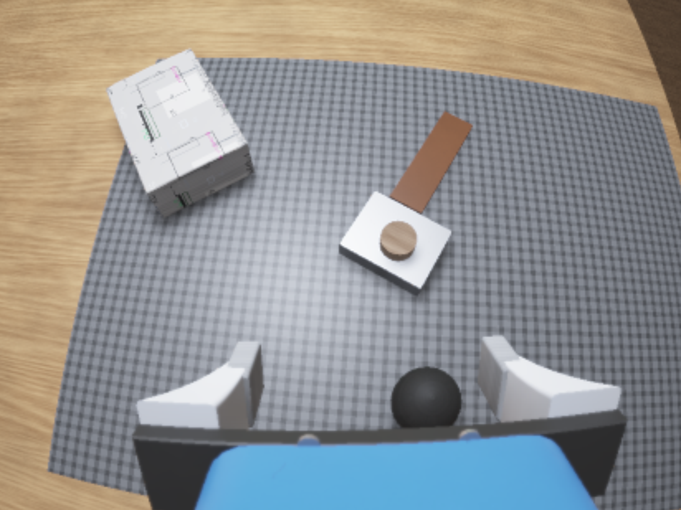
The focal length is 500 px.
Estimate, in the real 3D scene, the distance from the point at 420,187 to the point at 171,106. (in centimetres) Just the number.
19.9
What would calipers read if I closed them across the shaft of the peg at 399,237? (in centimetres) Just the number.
2.5
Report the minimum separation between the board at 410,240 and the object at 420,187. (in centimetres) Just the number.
0.7
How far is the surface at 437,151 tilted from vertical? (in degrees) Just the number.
90
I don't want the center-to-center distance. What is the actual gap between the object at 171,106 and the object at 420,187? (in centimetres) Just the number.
10.3
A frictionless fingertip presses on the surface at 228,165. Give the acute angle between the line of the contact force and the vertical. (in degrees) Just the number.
90
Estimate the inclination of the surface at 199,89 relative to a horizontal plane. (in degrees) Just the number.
0
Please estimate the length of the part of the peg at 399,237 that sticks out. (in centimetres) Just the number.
1.1
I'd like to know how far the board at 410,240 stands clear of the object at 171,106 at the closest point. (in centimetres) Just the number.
8.9
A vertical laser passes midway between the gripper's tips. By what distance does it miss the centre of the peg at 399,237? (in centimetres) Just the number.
11.2
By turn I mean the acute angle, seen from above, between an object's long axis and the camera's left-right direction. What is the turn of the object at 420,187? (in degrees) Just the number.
59
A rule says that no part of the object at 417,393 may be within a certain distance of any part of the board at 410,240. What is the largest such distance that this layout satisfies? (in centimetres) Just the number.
5.3
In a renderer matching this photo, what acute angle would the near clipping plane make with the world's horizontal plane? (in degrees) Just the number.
23
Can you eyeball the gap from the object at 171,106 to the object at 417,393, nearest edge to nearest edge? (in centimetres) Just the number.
18.7
